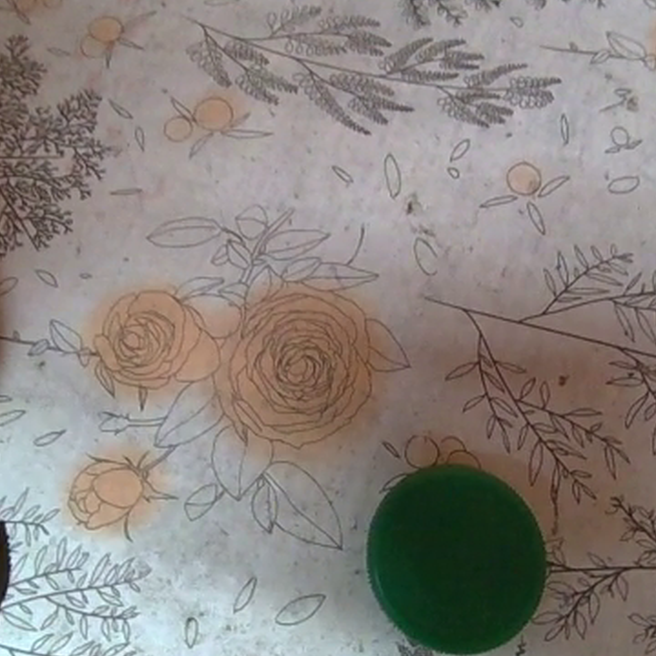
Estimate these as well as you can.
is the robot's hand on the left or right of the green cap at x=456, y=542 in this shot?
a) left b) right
a
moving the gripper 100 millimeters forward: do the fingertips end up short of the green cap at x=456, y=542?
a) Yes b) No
b
